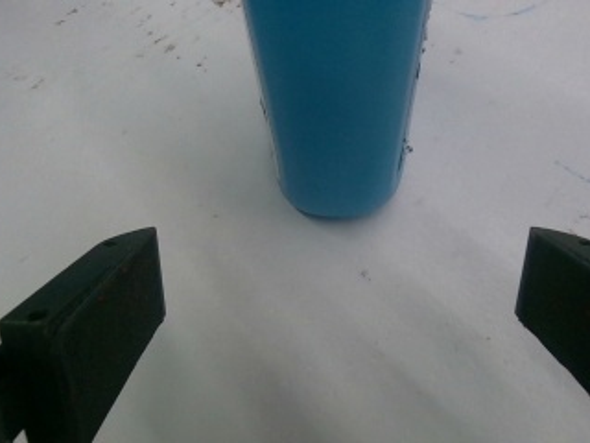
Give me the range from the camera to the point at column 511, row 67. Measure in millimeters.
Relative to the camera, the point at column 511, row 67 sits at a depth of 177 millimeters.
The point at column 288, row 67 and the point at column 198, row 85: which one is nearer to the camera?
Looking at the point at column 288, row 67 and the point at column 198, row 85, the camera sits closer to the point at column 288, row 67.
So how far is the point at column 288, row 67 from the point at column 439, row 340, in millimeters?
Between the point at column 288, row 67 and the point at column 439, row 340, the distance is 90 millimeters.
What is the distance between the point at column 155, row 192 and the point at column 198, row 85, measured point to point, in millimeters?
A string stretched from the point at column 155, row 192 to the point at column 198, row 85 would measure 61 millimeters.
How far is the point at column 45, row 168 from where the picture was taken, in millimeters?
The camera's distance to the point at column 45, row 168 comes out to 173 millimeters.
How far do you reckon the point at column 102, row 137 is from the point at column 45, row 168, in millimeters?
The distance of the point at column 102, row 137 from the point at column 45, row 168 is about 27 millimeters.
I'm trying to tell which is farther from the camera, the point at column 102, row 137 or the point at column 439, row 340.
Depth comparison of the point at column 102, row 137 and the point at column 439, row 340: the farther is the point at column 102, row 137.
